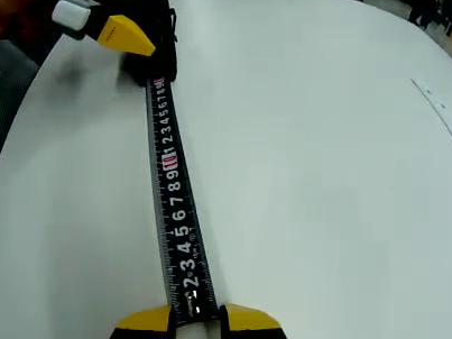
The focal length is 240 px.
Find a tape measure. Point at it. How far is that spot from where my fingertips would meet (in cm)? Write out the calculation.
Where the fingertips would meet: pixel (207, 303), depth ~ 12.5 cm
Tape measure: pixel (185, 265), depth ~ 12.6 cm
Ahead = object depth - fingertip depth = 12.6 - 12.5 = 0.1 cm
Right of the fingertips ~ -1.2 cm
Down from the fingertips ~ -2.3 cm
Total distance = sqrt(ahead**2 + right**2 + down**2) = sqrt(0.1**2 + (-1.2)**2 + (-2.3)**2) = 2.6 cm
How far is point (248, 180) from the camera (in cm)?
16.5
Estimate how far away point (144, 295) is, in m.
0.133
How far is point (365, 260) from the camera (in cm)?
13.2
